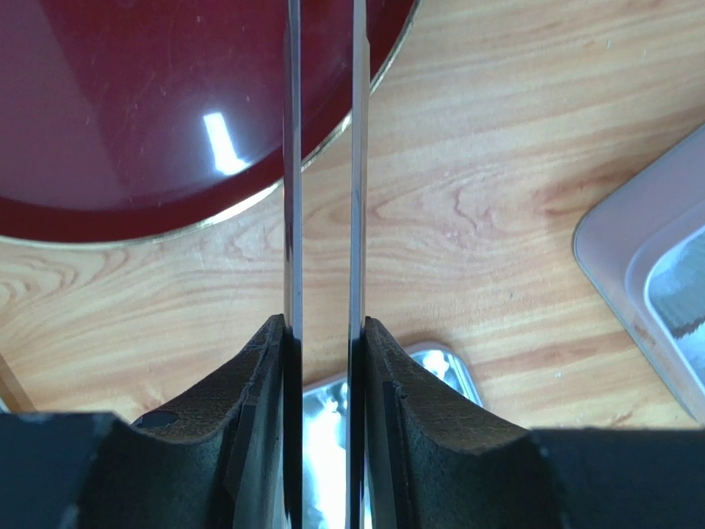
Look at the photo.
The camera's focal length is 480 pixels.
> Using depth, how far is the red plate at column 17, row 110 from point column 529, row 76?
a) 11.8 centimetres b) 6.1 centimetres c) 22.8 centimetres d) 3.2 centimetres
c) 22.8 centimetres
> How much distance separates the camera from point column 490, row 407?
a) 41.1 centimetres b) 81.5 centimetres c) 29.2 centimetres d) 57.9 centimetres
c) 29.2 centimetres
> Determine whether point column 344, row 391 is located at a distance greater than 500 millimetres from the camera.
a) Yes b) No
b) No
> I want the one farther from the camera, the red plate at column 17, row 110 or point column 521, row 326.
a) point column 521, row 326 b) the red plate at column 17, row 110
a) point column 521, row 326
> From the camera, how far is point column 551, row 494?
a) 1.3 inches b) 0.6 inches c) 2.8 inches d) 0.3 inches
a) 1.3 inches
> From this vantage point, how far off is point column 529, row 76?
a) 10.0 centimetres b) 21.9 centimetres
b) 21.9 centimetres
